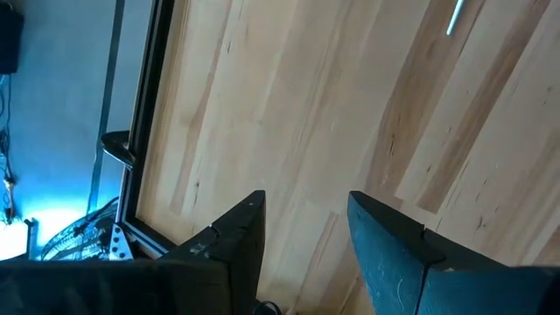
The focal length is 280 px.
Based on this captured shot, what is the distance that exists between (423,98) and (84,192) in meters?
2.228

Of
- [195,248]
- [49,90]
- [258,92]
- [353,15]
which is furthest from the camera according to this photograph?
[49,90]

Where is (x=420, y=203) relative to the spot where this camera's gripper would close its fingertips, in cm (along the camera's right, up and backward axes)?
(13.4, -2.6, -18.4)

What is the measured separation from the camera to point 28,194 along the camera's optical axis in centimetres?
221.7

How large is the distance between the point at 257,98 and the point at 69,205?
2.265 metres

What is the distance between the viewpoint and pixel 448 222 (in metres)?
0.285

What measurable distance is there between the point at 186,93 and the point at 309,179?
0.216 m

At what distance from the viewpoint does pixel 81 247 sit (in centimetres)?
132.8

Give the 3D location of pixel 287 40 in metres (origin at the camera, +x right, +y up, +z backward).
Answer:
(0.006, 0.140, -0.331)

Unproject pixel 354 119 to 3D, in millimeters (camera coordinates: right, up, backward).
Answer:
(80, 44, -311)

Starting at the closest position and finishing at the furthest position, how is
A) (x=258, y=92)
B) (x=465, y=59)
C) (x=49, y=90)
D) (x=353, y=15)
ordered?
1. (x=465, y=59)
2. (x=353, y=15)
3. (x=258, y=92)
4. (x=49, y=90)

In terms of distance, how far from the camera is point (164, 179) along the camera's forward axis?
17.51 inches

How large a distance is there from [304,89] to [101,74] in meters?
1.774

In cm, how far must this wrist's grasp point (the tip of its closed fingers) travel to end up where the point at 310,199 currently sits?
23.9

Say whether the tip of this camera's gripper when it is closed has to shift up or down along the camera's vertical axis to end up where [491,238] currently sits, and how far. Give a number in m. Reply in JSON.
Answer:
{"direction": "down", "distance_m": 0.057}

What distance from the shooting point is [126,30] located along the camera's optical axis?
1.521m

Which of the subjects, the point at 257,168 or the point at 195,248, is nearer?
the point at 195,248

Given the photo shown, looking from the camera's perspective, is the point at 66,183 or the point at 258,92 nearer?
the point at 258,92

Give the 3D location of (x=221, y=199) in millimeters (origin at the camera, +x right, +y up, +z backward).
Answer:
(-86, -57, -403)

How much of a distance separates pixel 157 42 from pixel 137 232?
0.981 feet

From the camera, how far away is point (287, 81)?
1.109 ft

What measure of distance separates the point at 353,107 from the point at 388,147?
0.058 meters

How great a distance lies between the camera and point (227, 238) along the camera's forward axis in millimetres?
69

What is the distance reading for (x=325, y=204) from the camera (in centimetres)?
33.8

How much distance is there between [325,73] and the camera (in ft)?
1.041

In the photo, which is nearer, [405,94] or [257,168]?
[405,94]

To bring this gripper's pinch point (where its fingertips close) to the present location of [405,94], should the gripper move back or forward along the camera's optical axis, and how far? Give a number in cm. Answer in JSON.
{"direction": "forward", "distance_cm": 17.7}
